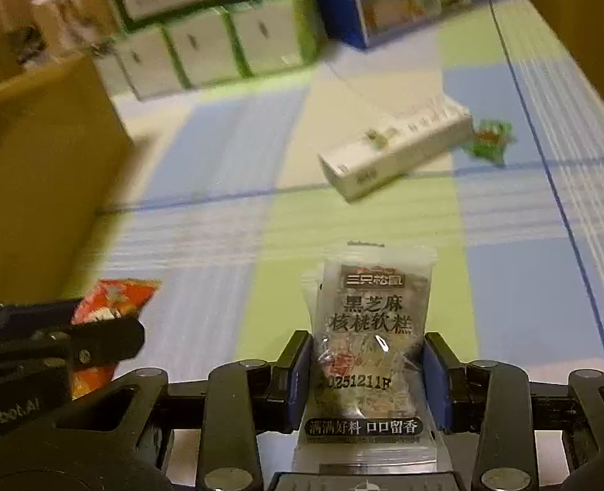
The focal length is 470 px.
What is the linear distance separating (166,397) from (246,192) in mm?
332

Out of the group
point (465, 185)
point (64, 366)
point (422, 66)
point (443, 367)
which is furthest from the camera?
point (422, 66)

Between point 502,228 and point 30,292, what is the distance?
36.9cm

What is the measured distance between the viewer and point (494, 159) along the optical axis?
0.359 m

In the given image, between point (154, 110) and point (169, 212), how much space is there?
0.223 m

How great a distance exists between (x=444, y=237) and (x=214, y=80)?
1.269ft

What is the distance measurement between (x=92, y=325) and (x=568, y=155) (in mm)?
359

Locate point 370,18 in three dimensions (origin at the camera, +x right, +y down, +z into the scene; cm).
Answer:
(7.6, -27.1, 51.5)

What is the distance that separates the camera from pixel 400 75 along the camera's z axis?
483 mm

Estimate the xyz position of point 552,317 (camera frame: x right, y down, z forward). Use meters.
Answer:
(0.148, 0.045, 0.253)

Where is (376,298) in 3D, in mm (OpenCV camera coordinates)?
(23, 17, 144)

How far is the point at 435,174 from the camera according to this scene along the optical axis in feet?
1.197

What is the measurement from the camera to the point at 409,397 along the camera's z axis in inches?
4.94

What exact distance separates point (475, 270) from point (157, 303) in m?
0.231

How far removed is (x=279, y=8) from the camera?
0.489 m

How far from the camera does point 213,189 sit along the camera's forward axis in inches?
16.80

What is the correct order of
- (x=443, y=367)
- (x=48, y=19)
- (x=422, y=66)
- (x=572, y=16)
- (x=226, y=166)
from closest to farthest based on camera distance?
1. (x=443, y=367)
2. (x=226, y=166)
3. (x=422, y=66)
4. (x=48, y=19)
5. (x=572, y=16)

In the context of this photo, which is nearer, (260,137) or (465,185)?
(465,185)

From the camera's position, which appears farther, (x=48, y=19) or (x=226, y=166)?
(x=48, y=19)

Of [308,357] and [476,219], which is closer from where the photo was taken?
[308,357]

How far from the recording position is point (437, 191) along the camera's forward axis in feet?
1.156

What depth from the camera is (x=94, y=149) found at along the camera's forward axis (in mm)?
450

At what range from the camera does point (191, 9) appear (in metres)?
0.506
